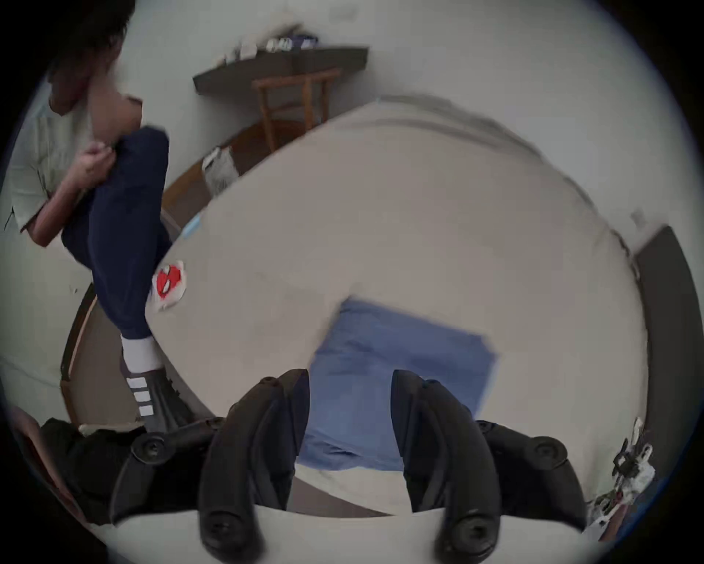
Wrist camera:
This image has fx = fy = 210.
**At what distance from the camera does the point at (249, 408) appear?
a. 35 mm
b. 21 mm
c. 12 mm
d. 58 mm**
d

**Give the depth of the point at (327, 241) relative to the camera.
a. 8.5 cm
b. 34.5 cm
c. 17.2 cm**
b

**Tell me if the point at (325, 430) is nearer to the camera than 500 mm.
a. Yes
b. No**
a

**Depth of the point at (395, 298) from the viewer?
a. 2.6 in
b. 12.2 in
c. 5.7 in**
b

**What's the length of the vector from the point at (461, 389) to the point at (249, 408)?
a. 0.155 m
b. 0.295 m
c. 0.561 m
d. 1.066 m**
b

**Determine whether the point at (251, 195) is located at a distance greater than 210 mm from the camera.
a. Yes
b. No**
a

